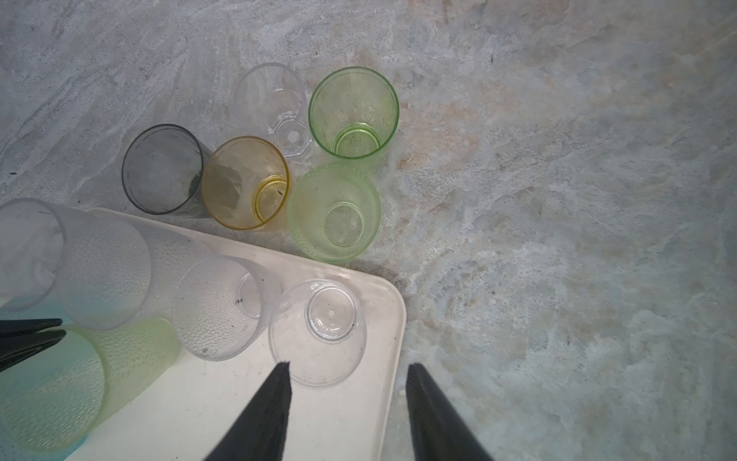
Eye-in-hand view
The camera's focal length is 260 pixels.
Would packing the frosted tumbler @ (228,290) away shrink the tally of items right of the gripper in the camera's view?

no

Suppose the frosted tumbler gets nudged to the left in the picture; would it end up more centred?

no

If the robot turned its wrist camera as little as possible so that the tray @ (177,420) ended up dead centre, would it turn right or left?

left

